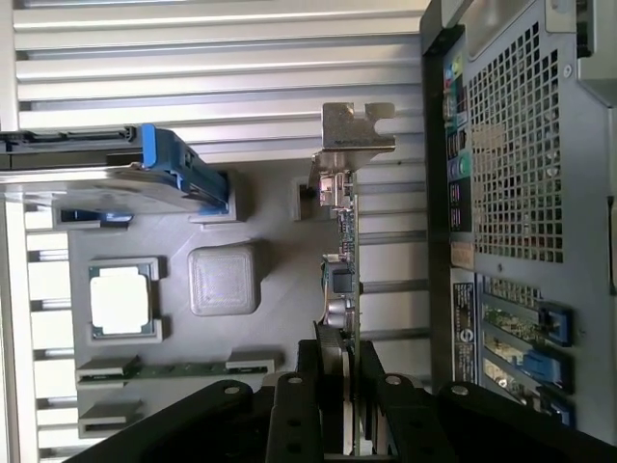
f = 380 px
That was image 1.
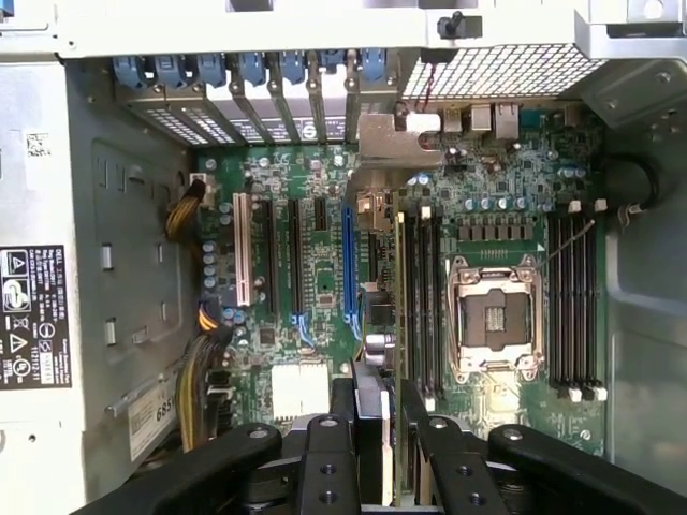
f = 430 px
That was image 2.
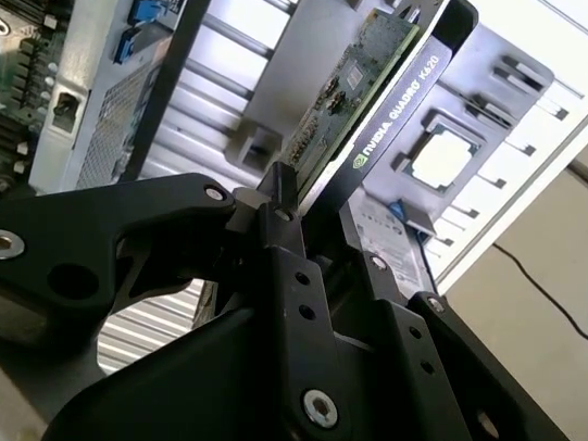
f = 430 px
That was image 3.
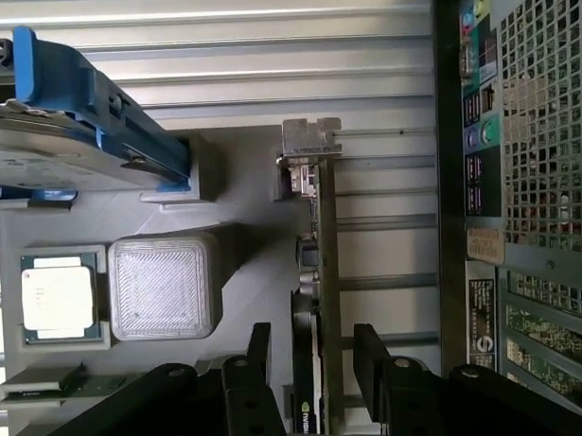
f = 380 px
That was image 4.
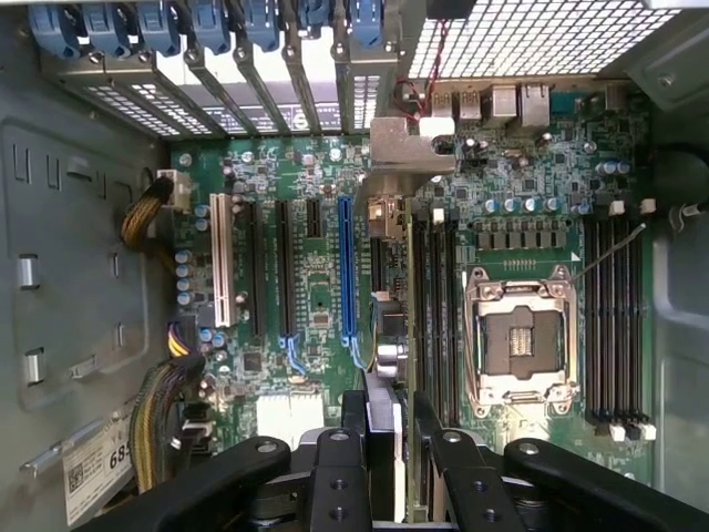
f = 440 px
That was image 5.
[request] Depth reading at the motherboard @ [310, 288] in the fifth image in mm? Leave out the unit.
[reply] 292
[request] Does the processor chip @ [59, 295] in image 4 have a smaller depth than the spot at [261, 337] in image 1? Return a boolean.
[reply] true
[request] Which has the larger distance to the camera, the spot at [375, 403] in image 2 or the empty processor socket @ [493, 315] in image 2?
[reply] empty processor socket @ [493, 315] in image 2
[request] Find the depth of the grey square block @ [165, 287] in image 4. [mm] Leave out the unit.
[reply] 100
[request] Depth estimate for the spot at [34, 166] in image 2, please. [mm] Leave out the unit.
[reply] 186
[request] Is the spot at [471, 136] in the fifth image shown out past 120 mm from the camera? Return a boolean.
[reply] true
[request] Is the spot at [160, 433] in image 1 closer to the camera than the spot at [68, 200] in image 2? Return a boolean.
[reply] true
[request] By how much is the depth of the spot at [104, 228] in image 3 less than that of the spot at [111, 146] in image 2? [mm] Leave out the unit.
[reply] 142
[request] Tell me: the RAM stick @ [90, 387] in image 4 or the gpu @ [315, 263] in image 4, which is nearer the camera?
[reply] gpu
